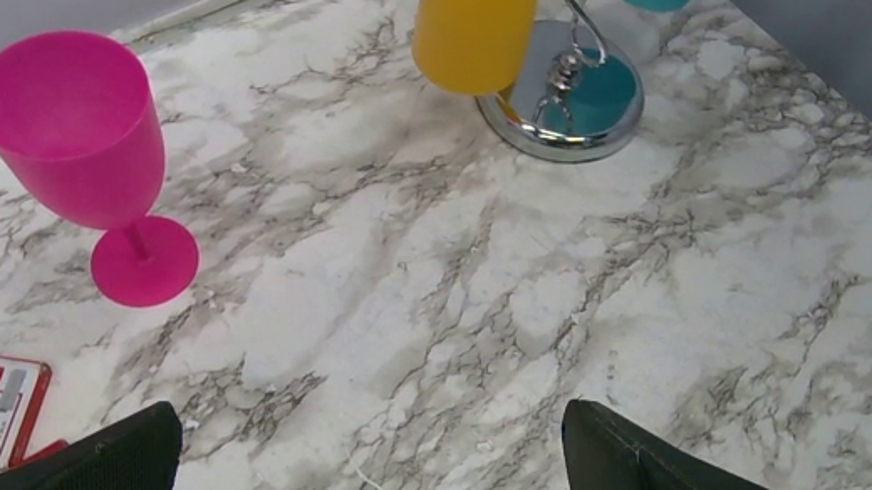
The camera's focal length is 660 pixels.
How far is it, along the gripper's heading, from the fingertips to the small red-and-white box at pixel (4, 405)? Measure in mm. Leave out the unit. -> 145
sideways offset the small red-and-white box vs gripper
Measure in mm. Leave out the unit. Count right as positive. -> -238
